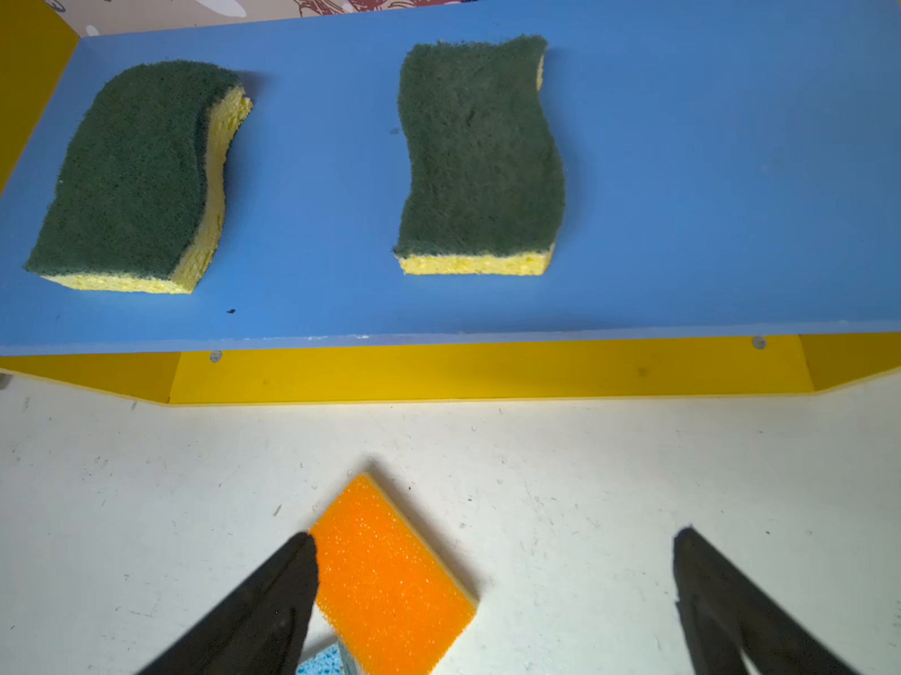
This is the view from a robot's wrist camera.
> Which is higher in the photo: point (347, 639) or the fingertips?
In the photo, the fingertips appear higher than point (347, 639).
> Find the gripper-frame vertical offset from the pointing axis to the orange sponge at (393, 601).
It's 161 mm down in the gripper's frame.
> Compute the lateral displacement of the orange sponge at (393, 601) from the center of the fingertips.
Close to 62 mm left.
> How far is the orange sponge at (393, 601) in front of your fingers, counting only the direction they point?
Still 81 mm.
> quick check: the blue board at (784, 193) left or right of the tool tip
Right.
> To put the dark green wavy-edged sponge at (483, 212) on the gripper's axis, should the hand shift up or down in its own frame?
Move the gripper up.
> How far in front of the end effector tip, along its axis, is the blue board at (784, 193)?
That'd be 117 mm.
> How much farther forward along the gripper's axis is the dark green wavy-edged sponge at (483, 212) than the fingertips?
97 mm in the pointing direction.
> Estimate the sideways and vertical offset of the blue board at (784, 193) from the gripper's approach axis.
Go 133 mm right and 63 mm up.
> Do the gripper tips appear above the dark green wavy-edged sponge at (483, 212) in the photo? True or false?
False.
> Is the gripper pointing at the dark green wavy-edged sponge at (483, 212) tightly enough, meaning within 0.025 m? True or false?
false
